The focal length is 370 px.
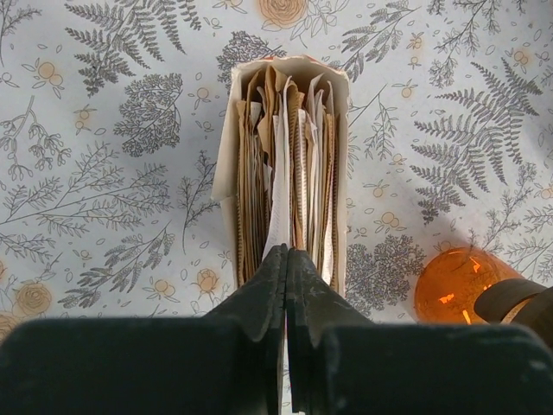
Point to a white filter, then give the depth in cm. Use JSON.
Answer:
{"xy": [279, 207], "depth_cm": 17.2}

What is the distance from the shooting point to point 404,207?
32.1 cm

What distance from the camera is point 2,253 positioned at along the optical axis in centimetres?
31.4

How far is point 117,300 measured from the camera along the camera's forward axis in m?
0.320

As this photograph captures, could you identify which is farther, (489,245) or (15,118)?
(489,245)

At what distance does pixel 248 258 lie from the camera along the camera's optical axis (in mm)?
186

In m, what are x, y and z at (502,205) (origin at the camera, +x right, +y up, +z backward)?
(0.205, 0.002, -0.324)

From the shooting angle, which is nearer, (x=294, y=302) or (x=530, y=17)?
(x=294, y=302)

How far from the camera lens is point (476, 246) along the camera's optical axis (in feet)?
1.069

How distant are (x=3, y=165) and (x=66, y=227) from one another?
0.069 m

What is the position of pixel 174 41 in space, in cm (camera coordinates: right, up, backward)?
(-8.1, 13.3, -30.4)

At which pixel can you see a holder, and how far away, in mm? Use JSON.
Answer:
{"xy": [309, 147], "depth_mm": 184}

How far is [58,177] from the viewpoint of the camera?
310 mm

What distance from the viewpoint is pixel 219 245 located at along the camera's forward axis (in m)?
0.319

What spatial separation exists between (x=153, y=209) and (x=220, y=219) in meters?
0.056

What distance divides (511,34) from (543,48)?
33 millimetres

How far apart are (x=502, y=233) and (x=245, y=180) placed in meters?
0.265

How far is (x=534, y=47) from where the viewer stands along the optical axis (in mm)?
313

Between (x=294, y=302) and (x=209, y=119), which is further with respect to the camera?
(x=209, y=119)
